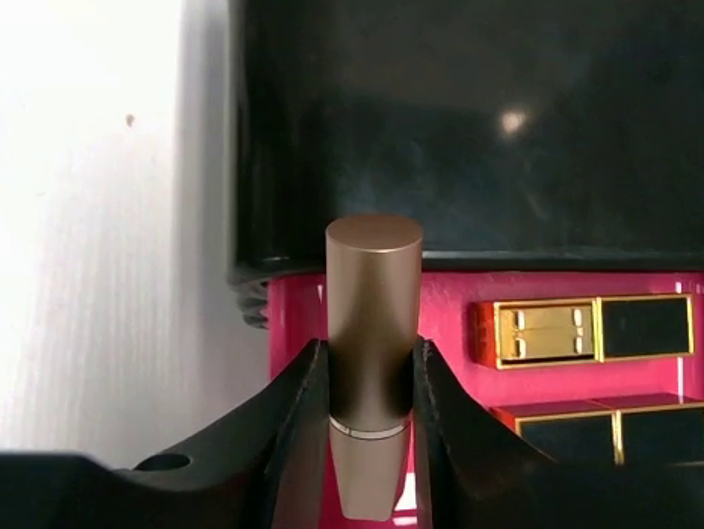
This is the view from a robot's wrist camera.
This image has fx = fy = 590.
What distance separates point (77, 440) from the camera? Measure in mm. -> 306 mm
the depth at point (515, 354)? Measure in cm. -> 19 cm
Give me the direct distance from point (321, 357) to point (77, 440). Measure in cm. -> 23 cm
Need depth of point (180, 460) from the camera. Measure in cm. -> 8 cm
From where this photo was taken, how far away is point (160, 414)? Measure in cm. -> 31 cm
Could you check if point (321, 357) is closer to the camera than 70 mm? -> no
